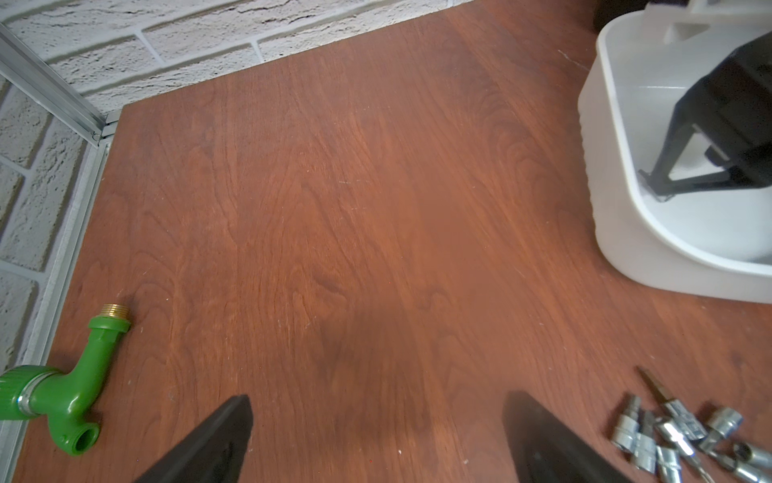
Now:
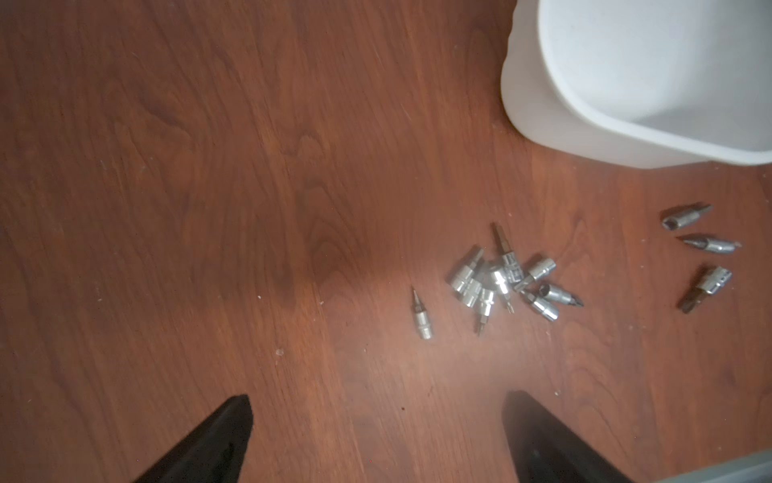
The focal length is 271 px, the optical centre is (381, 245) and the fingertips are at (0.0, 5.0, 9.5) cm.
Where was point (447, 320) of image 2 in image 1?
out of view
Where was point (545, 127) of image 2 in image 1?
[663, 273]
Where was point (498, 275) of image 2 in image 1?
[671, 429]
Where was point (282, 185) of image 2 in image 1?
[418, 335]
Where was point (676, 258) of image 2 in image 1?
out of view
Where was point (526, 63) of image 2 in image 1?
[628, 229]
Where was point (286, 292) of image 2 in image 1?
[427, 445]
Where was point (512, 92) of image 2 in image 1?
[615, 249]
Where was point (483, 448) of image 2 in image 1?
out of view
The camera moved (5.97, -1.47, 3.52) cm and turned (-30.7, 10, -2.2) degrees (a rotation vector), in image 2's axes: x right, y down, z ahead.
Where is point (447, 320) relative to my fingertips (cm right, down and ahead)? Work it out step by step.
Match in image 1: out of view, so can't triangulate
Estimated depth ≈ 20.1 cm
Right of the camera ≈ 4.9 cm
Down from the camera ≈ 5.2 cm
Offset = (right, down, depth) - fingertips = (4.9, 5.2, 20.1) - (0.0, 5.0, 9.5) = (4.9, 0.2, 10.6) cm
Would the fingertips close on that exact spot? no
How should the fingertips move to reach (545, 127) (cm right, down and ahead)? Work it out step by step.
Match in image 1: (663, 273)
Lens distortion: small
With the camera's turn undone = (663, 273) rotated by (30.7, -10, 2.2) degrees = (597, 137)
Parallax in x = 597 - 545 = 52 px
Pixels from centre = 597 - 381 = 216 px
Depth = (focal length × move right - pixels from centre × move ahead) / parallax = (271 × 5.97 - 216 × 3.52) / 52 = (1617.87 - 760.32) / 52 = 857.55 / 52 = 16.5 cm
Right of the camera ≈ 10.0 cm
Down from the camera ≈ -6.8 cm
Offset = (right, down, depth) - fingertips = (10.0, -6.8, 16.5) - (0.0, 5.0, 9.5) = (10.0, -11.8, 7.0) cm
Would the fingertips close on that exact spot? no
